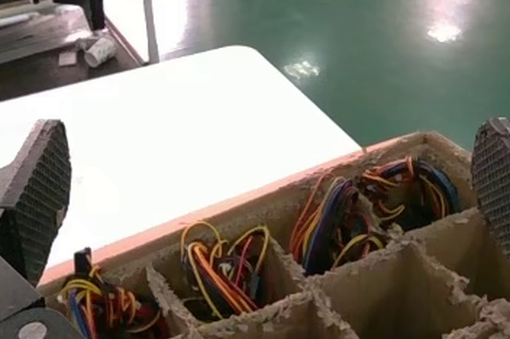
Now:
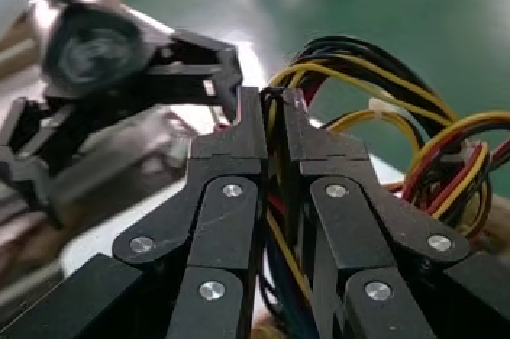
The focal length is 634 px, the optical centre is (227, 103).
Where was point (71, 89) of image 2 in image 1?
out of view
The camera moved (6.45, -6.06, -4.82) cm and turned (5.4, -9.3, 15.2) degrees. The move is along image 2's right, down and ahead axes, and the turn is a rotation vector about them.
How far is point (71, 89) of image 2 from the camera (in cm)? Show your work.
Same point in image 1: out of view, so can't triangulate
Depth by eye ≈ 38.4 cm
